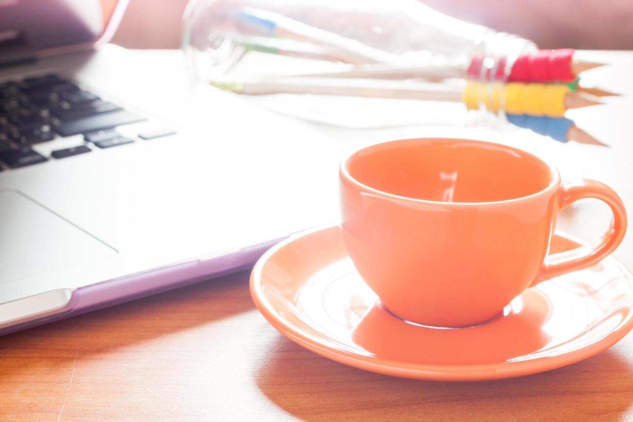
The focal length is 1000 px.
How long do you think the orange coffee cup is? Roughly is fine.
I'd say 92 millimetres.
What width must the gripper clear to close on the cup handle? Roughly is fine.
23 millimetres, roughly.
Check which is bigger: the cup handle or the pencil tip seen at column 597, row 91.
In real life, the cup handle.
